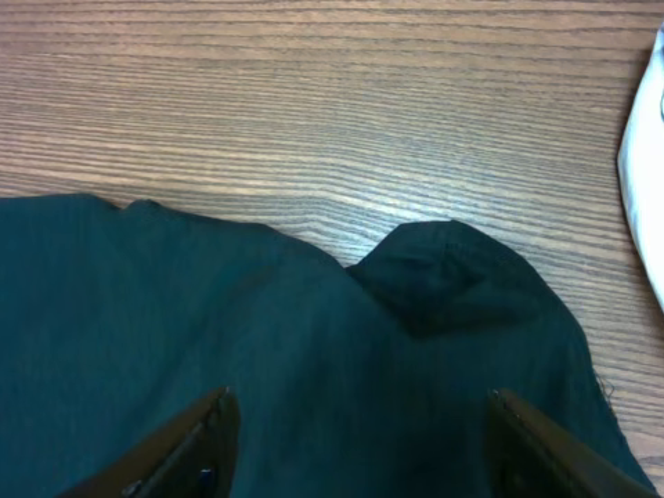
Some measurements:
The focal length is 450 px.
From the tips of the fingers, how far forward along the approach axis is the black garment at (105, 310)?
Around 0.14 meters.
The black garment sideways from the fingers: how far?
Left by 0.14 meters.
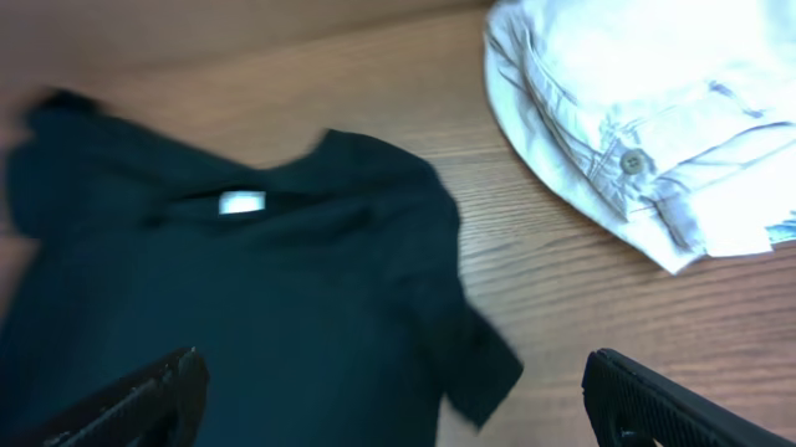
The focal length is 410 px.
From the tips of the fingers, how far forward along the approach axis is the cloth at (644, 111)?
Around 0.21 meters.
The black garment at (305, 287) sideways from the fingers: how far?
Left by 0.08 meters.
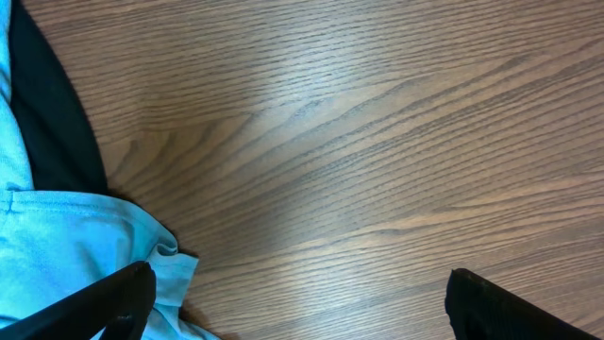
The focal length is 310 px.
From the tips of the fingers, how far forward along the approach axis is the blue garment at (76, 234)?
Around 0.10 meters.
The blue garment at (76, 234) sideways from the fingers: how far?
Left by 0.16 meters.
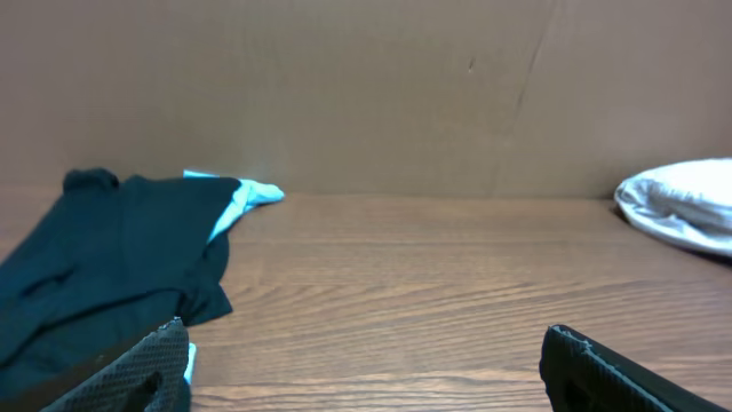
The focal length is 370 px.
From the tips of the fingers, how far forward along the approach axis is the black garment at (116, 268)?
Around 0.22 meters.
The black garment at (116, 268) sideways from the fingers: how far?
Left by 0.24 meters.
